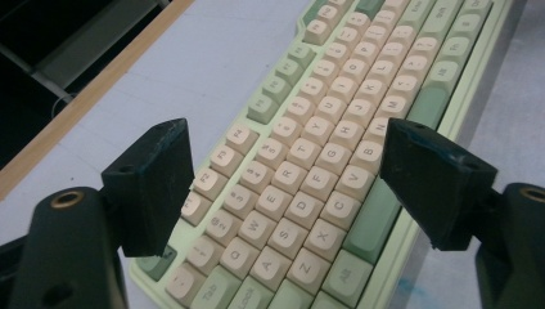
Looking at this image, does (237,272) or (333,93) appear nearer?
(237,272)

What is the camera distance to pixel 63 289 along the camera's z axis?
0.162 feet

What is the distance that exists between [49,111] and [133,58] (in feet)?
4.346

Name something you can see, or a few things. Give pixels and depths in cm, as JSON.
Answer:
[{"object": "keyboard", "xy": [321, 168], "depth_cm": 17.3}]

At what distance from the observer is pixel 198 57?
331 millimetres

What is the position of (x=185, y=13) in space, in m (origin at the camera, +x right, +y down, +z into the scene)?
(-0.126, -0.204, 0.401)

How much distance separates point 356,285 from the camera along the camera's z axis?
13.2cm

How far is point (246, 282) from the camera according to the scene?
0.148 metres

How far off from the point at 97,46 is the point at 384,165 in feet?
5.633

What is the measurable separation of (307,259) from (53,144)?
0.368 meters

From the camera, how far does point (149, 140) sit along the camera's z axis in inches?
3.48

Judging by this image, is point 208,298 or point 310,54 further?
point 310,54

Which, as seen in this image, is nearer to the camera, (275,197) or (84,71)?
(275,197)

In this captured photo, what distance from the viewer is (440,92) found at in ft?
0.565

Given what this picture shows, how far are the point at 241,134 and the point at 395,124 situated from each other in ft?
0.375

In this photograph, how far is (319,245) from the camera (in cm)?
14.6

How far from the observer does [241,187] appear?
174mm

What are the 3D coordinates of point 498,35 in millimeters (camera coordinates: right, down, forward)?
(157, -83, 193)
